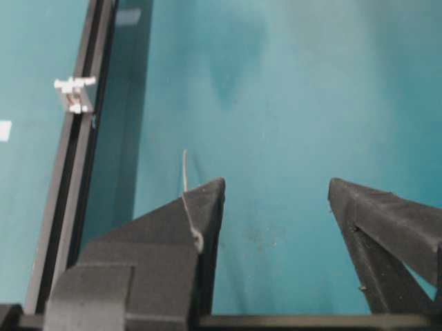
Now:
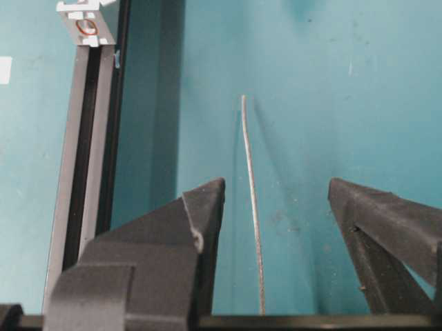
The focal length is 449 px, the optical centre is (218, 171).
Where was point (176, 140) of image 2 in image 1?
[134, 181]
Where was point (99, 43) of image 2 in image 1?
[81, 110]
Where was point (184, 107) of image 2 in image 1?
[141, 158]
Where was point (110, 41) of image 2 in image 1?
[89, 108]
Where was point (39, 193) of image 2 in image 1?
[27, 219]
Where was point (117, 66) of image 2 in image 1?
[93, 126]
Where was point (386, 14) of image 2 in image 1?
[289, 97]
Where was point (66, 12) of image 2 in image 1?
[60, 88]
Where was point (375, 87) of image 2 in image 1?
[280, 146]
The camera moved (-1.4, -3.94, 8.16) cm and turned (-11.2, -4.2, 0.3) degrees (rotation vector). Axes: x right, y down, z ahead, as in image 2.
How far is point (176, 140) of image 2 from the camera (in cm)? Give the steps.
In image 1: (134, 181)
Lens distortion: small
Corrected for the turn = (134, 181) rotated by (11.2, 4.2, -0.3) degrees = (167, 93)
Parallax in y = 93 - 140 = -47 px
Pixels from centre = 93 - 171 = -78 px
Depth = (focal length * move down - pixels from centre * move ahead) / parallax = (449 * (-3.94) - (-78) * 8.16) / (-47) = (-1769.06 - (-636.48)) / (-47) = -1132.58 / (-47) = 24.1 cm
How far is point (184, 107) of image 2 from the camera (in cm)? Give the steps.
In image 1: (141, 158)
Lens distortion: small
Corrected for the turn = (141, 158) rotated by (11.2, 4.2, -0.3) degrees = (173, 69)
Parallax in y = 69 - 107 = -38 px
Pixels from centre = 69 - 171 = -102 px
Depth = (focal length * move down - pixels from centre * move ahead) / parallax = (449 * (-3.94) - (-102) * 8.16) / (-38) = (-1769.06 - (-832.32)) / (-38) = -936.74 / (-38) = 24.7 cm
